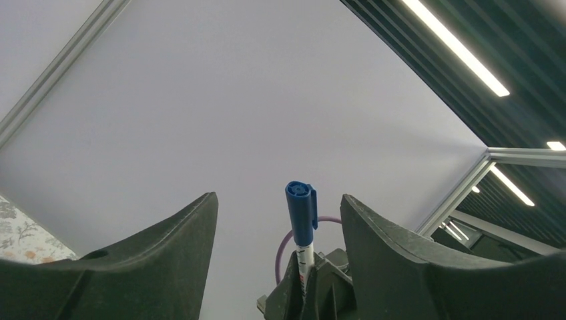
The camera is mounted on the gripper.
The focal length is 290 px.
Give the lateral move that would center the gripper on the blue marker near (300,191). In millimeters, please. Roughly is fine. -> 10 to the right
